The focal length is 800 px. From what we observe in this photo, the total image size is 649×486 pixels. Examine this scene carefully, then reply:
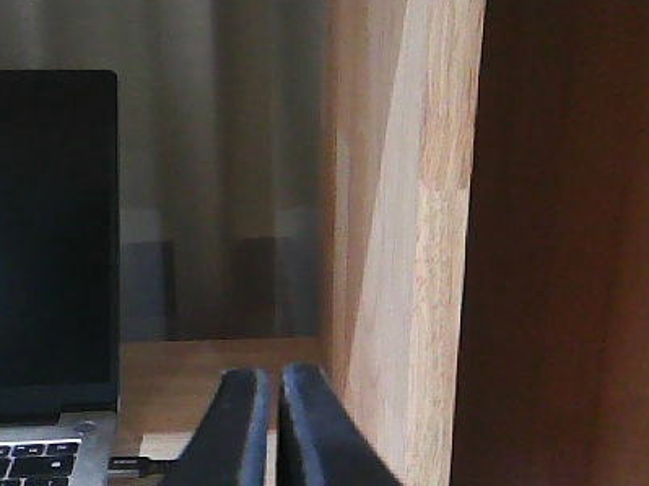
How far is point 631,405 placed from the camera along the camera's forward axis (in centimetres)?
39.6

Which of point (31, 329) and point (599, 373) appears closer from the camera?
point (599, 373)

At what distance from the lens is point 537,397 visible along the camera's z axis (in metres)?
0.53

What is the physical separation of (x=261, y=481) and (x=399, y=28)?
0.789 ft

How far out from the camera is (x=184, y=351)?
1.971ft

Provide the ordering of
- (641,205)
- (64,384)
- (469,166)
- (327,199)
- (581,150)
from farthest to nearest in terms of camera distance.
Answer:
(327,199) → (64,384) → (581,150) → (641,205) → (469,166)

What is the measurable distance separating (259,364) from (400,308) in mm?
291

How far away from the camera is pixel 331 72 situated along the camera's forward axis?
1.733ft

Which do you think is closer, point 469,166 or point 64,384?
point 469,166

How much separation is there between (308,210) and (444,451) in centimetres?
35.8

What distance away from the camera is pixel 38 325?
0.49 meters

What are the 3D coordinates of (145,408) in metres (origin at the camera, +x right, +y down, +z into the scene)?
(-0.114, 0.107, 0.516)

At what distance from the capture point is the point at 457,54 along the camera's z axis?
0.870ft

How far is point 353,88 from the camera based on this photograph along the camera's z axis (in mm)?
402

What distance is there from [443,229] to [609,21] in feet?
0.58

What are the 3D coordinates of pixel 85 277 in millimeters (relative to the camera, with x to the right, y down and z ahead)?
(-148, 21, 494)

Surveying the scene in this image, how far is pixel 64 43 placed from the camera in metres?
0.61

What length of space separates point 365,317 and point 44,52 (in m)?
0.38

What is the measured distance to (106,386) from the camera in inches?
19.24

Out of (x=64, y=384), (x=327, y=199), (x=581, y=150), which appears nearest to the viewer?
(x=581, y=150)

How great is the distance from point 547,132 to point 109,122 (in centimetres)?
26.8

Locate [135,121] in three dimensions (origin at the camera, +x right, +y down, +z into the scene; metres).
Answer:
(-0.146, -0.095, 0.621)
